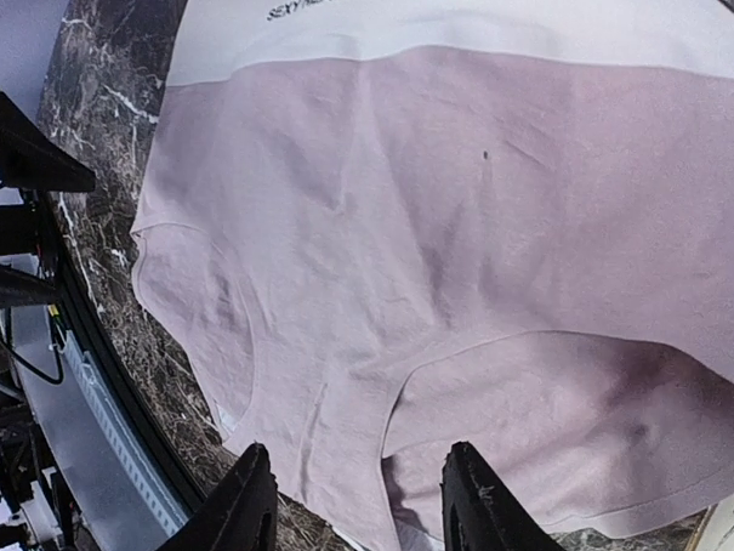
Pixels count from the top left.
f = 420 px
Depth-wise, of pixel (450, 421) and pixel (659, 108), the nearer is pixel (659, 108).
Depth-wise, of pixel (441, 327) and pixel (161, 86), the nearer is pixel (441, 327).
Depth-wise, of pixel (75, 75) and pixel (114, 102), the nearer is pixel (114, 102).
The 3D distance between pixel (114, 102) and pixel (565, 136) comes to 331 millimeters.
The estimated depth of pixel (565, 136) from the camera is 120 millimeters.
